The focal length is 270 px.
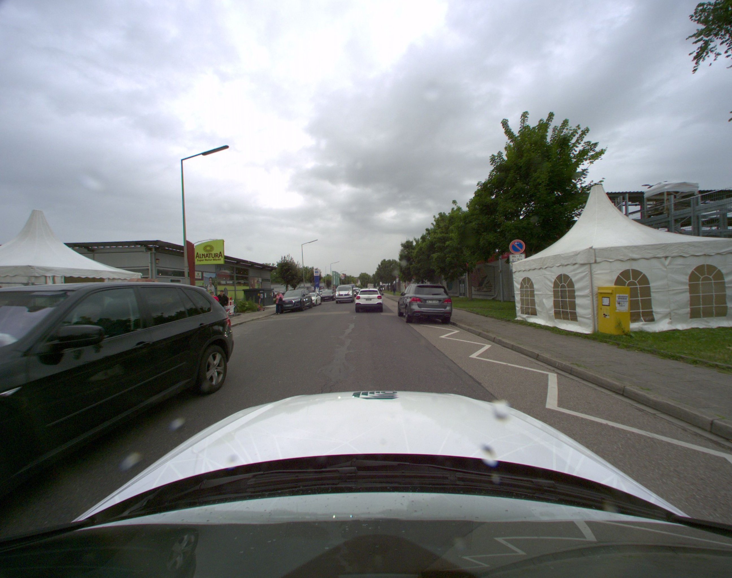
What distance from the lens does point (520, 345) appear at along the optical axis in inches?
272

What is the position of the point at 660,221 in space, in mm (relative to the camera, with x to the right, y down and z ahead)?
(11303, -2565, 10716)

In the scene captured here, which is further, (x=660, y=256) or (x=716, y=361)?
(x=660, y=256)

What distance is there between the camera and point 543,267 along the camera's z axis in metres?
9.35

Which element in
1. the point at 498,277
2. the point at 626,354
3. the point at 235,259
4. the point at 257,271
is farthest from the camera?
the point at 257,271

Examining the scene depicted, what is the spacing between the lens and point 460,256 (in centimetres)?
2296

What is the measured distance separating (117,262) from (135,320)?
21.6 meters

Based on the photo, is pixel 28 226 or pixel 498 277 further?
pixel 498 277

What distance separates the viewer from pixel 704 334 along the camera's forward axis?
6.38 m

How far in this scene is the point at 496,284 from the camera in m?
23.5

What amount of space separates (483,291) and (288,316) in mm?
18347

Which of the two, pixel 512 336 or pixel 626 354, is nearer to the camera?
pixel 626 354

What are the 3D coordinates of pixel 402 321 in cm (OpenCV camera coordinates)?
(141, 155, 1248)

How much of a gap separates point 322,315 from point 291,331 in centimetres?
626

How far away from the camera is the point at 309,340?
8181mm

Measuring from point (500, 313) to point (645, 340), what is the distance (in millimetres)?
6920

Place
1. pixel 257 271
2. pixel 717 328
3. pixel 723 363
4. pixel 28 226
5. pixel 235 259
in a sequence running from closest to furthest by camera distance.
pixel 723 363 < pixel 717 328 < pixel 28 226 < pixel 235 259 < pixel 257 271

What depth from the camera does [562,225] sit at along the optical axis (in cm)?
1347

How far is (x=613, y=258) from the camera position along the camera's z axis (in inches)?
291

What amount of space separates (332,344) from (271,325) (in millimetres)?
6152

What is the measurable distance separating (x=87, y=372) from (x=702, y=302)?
1383 cm

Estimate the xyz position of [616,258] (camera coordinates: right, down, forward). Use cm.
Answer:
(660, -77, 738)

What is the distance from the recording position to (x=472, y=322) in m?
11.5
